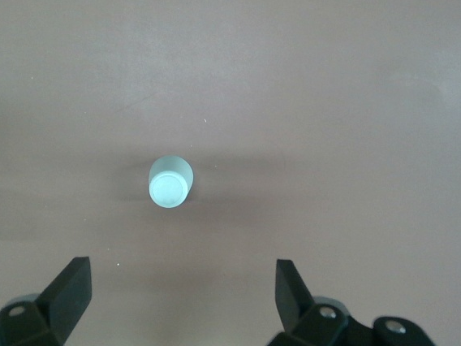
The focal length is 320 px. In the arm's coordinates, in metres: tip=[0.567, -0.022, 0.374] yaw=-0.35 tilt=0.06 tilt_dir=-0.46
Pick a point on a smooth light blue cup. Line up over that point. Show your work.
Smooth light blue cup: at (170, 173)
Where the gripper would land: (186, 161)
Gap right in the image ≈ -0.024 m
Gap up in the image ≈ -0.004 m
Image right, in the arm's axes = (cos(yaw), sin(yaw)) = (cos(-0.35), sin(-0.35)) = (0.939, -0.343)
Image up, in the arm's axes = (-sin(yaw), cos(yaw)) = (0.343, 0.939)
Move = gap right · image right + gap up · image up = -0.024 · (0.939, -0.343) + (-0.004) · (0.343, 0.939) = (-0.024, 0.004) m
Goal = tip + move = (0.567, -0.022) + (-0.024, 0.004) = (0.543, -0.018) m
Distance to move = √((-0.024)² + 0.004²) = 0.024 m
Lined up already (within 0.02 m)? 0.024 ≥ 0.02, so no
